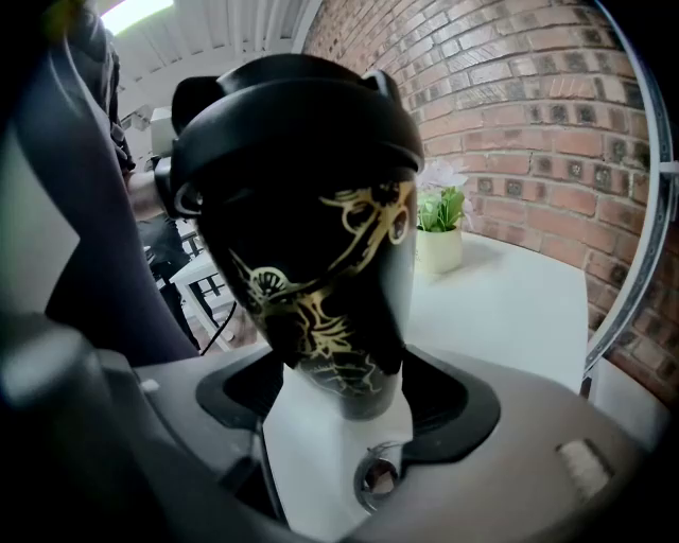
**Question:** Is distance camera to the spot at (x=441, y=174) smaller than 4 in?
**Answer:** nope

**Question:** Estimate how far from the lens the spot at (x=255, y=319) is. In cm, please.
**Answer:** roughly 6.3 cm

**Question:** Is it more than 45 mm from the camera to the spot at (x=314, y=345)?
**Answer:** yep

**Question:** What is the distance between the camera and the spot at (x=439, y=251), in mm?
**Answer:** roughly 259 mm

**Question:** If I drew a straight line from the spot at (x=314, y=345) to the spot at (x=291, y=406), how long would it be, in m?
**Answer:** roughly 0.138 m

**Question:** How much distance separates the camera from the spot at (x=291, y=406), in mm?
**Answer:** roughly 130 mm

